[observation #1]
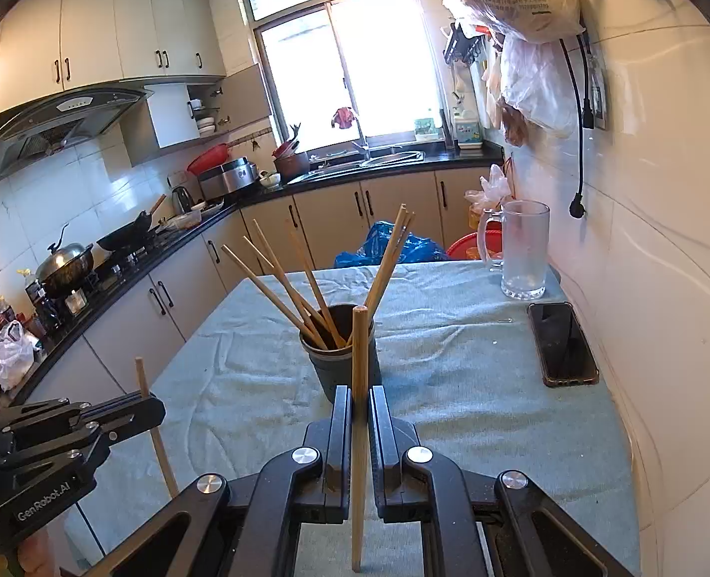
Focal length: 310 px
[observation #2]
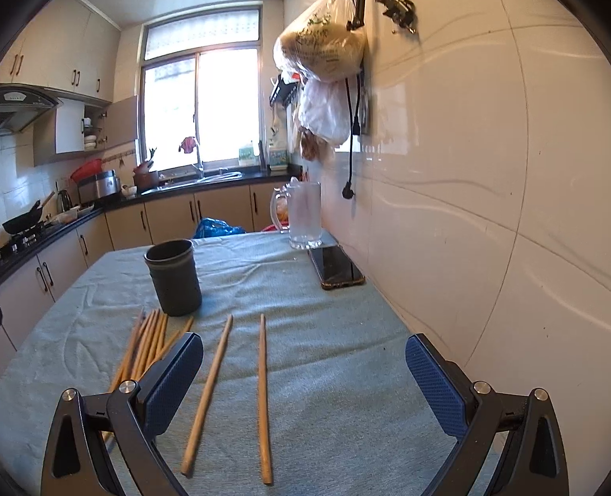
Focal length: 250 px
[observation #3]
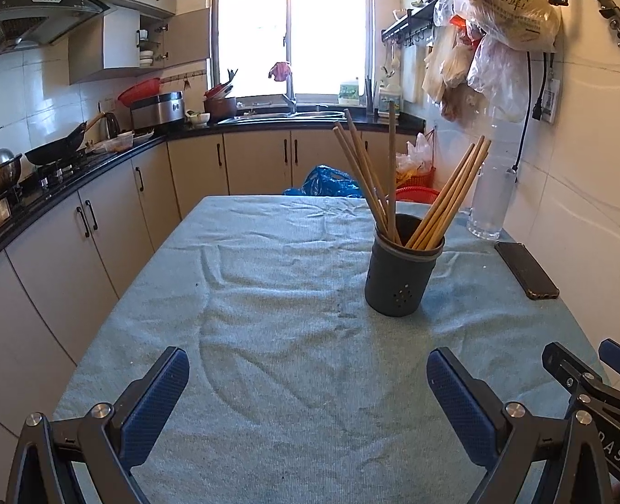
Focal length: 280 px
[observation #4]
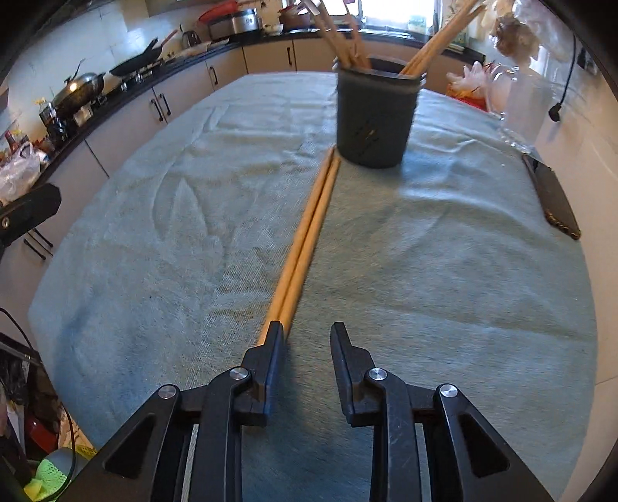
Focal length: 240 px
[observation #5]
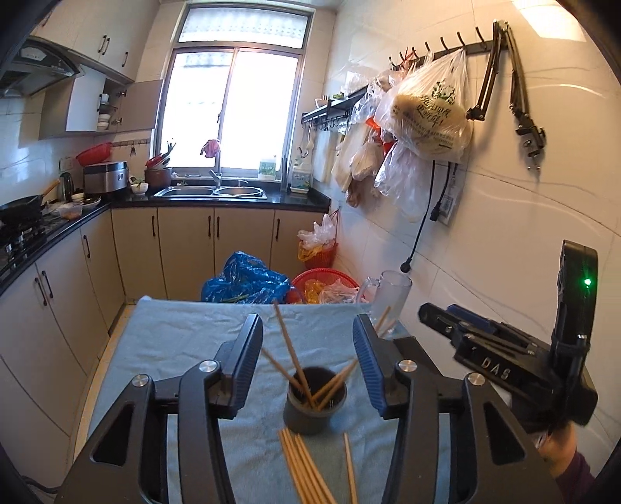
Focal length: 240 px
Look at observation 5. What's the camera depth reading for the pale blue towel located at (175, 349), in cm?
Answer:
About 40.7 centimetres.
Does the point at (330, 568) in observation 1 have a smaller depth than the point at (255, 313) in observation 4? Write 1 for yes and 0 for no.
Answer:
0
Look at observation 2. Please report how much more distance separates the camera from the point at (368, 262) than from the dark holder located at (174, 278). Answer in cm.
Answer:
About 40.8 centimetres.
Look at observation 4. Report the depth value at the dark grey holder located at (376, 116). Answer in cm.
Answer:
About 16.3 centimetres.
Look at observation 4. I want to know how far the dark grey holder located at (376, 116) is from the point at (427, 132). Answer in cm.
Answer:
About 14.7 centimetres.
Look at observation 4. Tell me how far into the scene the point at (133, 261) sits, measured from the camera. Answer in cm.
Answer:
About 17.9 centimetres.
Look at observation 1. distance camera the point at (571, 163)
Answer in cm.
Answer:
About 54.5 centimetres.
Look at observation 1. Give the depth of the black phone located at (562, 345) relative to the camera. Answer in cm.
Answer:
About 34.0 centimetres.
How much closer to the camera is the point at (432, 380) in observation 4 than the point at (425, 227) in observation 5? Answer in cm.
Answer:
58.3 centimetres.
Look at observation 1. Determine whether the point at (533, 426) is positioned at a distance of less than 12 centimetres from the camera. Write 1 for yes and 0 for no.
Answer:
0
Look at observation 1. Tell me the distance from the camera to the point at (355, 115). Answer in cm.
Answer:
About 159.9 centimetres.
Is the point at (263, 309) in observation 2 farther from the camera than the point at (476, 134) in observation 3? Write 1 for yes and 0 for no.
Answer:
0
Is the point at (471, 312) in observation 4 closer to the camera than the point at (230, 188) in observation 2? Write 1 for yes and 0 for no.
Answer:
1
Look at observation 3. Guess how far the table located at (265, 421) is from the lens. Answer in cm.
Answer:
About 21.4 centimetres.
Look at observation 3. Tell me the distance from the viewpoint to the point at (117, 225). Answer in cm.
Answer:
About 103.6 centimetres.
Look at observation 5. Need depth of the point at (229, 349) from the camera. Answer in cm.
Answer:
About 9.1 centimetres.
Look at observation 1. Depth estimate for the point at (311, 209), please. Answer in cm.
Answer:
About 158.2 centimetres.
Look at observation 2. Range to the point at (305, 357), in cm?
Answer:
About 27.0 centimetres.
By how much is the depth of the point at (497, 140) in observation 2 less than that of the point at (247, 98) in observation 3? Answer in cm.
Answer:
158.7 centimetres.
